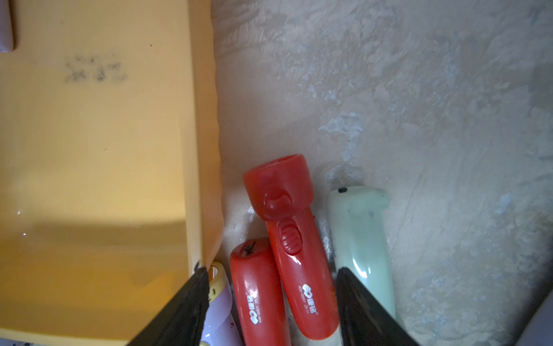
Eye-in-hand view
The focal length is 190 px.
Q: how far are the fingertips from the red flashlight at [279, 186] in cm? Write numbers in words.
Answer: Five centimetres.
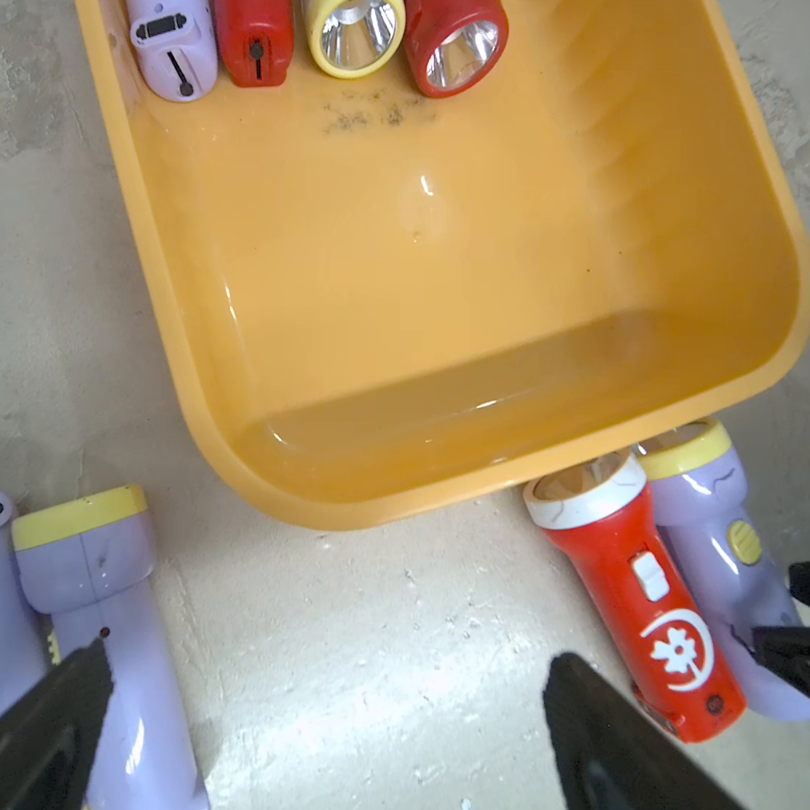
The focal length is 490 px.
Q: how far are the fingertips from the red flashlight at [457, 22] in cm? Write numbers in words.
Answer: Twenty-five centimetres.
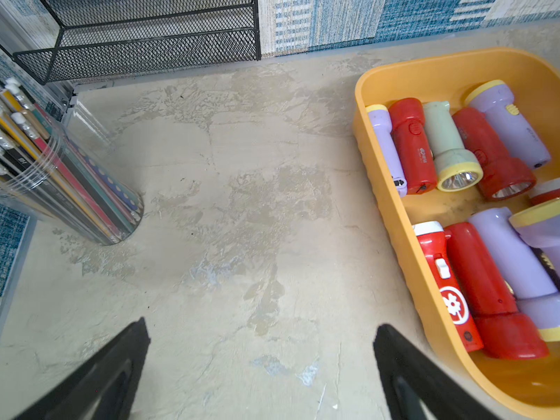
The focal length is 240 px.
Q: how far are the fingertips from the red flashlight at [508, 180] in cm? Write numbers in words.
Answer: Thirty-four centimetres.
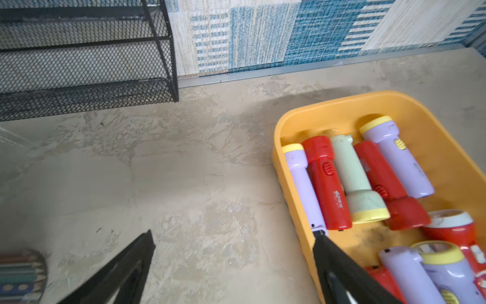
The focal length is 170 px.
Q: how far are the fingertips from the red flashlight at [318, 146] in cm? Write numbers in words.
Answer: Twenty centimetres.
